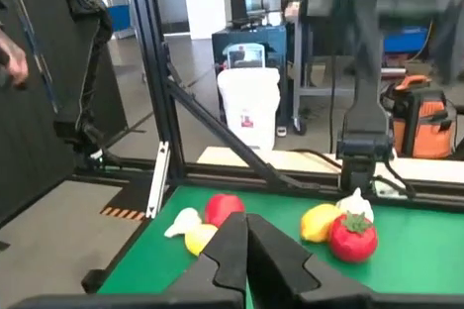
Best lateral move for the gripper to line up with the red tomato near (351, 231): right.
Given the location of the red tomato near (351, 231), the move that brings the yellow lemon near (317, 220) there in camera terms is 4 centimetres right, 1 centimetre down and 4 centimetres back.
